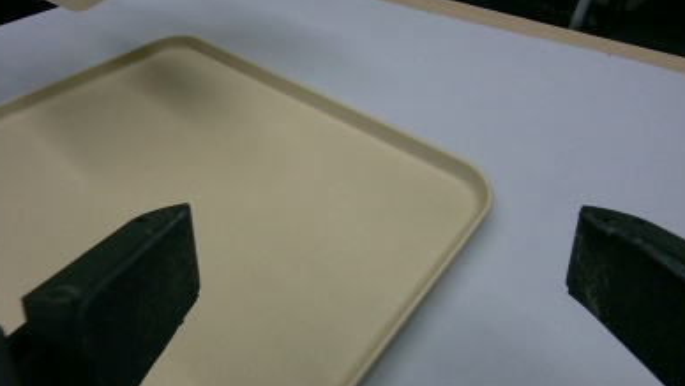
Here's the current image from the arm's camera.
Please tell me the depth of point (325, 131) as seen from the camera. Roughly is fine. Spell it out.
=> Twelve inches.
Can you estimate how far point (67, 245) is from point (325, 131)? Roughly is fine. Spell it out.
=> Seven inches.
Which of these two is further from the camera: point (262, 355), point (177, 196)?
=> Point (177, 196).
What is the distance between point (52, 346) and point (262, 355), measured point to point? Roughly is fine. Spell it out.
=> Six inches.
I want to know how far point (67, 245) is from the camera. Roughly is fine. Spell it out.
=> Nine inches.
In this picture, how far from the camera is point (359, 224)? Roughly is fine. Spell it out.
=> Ten inches.
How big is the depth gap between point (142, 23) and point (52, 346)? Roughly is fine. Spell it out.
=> Sixteen inches.
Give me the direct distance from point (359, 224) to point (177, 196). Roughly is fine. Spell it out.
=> Five inches.
